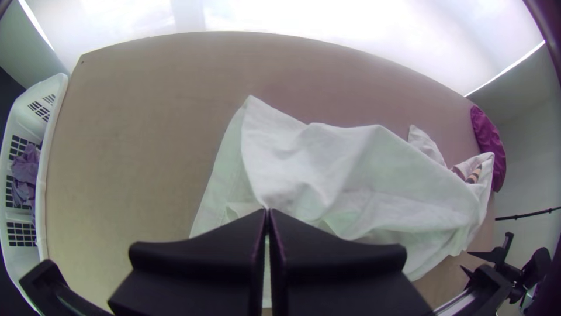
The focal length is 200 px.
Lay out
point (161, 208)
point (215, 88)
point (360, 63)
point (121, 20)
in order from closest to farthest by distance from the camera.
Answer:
point (161, 208), point (215, 88), point (360, 63), point (121, 20)

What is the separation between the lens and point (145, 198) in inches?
8.64

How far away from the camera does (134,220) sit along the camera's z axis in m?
0.21

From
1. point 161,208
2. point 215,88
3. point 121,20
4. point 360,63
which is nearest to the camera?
point 161,208

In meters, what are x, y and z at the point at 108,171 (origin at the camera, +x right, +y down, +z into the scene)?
(-0.219, 0.014, 0.217)

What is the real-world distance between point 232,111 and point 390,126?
255mm

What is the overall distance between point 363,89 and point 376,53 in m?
0.35

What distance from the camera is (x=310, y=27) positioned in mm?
464

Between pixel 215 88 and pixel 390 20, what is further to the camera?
pixel 390 20

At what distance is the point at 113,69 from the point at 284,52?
11.79 inches

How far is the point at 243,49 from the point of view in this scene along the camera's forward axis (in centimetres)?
28.3

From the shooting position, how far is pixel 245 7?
0.43 meters

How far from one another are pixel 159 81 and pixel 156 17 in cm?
38.8

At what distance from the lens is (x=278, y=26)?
47.3 cm

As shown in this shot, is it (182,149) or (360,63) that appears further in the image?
(360,63)

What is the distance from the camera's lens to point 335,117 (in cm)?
27.7

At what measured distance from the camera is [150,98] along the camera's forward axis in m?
0.25

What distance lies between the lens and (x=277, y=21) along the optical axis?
1.497ft

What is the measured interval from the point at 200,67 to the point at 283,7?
0.34 meters

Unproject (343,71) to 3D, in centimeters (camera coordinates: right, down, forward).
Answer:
(13.1, -15.3, 30.0)

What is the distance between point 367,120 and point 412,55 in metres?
0.50

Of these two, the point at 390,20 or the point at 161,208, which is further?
the point at 390,20

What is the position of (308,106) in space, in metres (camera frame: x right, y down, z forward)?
(0.060, -0.079, 0.275)
